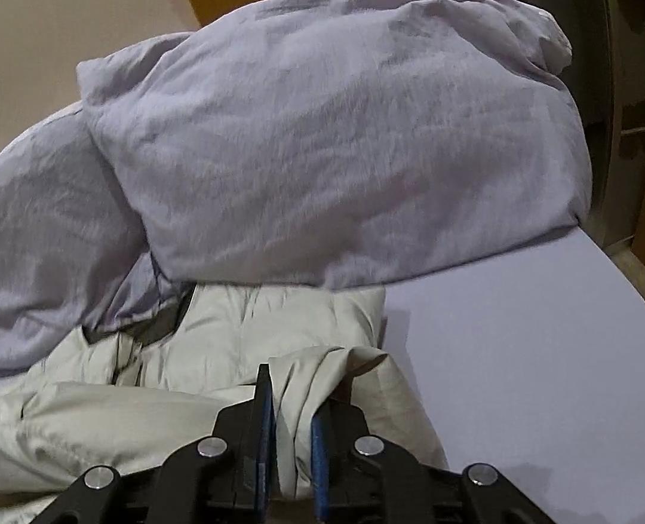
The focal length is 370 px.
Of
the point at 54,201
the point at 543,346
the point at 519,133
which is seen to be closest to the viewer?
the point at 543,346

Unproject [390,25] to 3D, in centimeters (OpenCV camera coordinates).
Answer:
(7.5, -24.2, 31.8)

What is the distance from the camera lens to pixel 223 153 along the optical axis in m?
0.350

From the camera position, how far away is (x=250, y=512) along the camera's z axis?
61mm

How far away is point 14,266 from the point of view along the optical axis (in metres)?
0.433

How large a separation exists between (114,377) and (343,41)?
0.401 m

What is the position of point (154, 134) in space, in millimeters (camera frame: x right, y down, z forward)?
(-179, -142, 356)

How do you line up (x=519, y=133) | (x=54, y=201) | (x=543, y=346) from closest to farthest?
(x=543, y=346), (x=519, y=133), (x=54, y=201)

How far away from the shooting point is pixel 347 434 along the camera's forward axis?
0.289 ft

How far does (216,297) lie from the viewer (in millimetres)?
434

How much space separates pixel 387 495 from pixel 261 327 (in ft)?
0.902

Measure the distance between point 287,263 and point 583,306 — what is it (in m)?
0.327

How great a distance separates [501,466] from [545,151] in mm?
320

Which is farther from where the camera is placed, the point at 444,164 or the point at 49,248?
the point at 49,248

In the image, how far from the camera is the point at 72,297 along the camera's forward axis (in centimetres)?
47.1

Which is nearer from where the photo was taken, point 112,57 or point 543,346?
point 543,346

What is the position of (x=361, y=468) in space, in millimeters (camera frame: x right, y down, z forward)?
(10, 47, 75)

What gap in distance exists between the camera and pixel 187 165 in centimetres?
36.1

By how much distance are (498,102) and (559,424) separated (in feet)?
1.018

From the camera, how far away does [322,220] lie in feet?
1.235

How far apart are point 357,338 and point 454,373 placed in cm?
10.4

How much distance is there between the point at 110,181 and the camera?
1.423 feet
